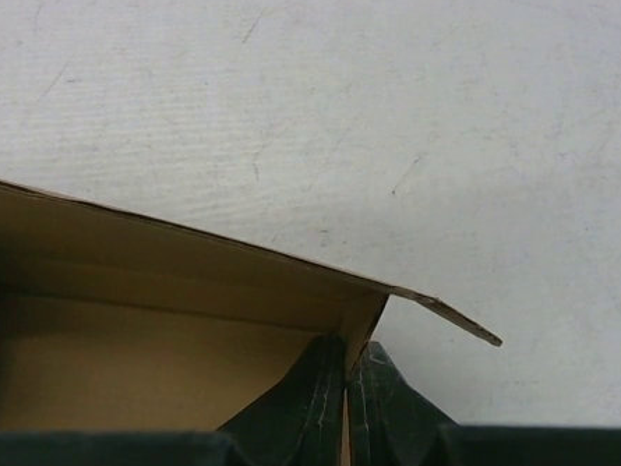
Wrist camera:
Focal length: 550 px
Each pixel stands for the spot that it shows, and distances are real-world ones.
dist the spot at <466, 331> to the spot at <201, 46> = 16.9 cm
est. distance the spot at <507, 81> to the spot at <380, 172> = 7.5 cm
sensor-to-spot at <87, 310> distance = 20.7 cm
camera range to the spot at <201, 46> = 25.4 cm
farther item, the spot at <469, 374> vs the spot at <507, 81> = The spot at <507, 81>
